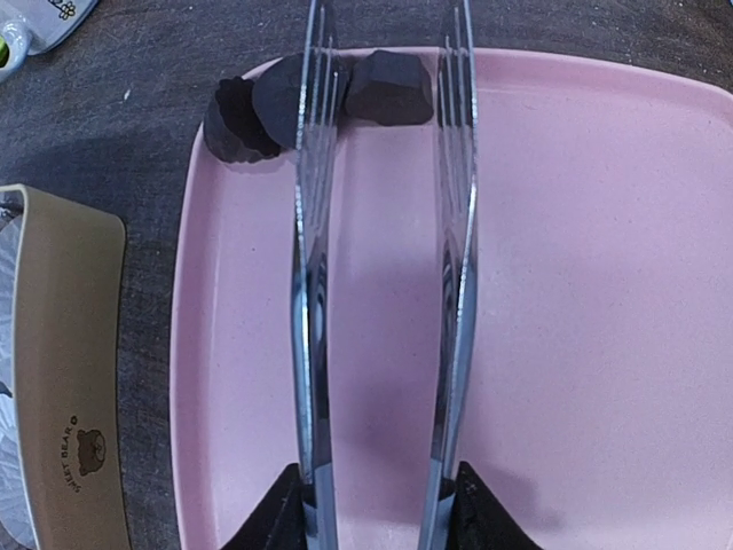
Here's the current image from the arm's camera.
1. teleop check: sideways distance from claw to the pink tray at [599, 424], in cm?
right: 6.9cm
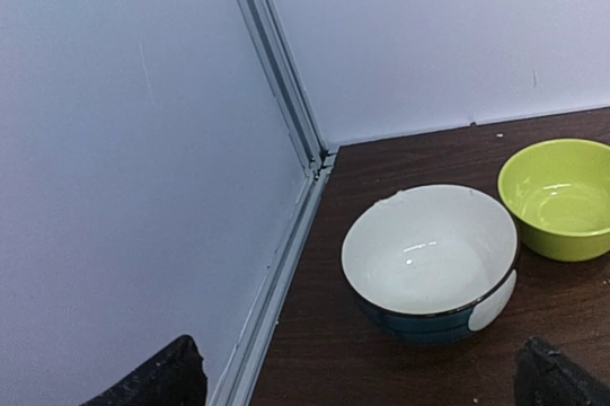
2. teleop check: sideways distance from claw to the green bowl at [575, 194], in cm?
right: 18.1cm
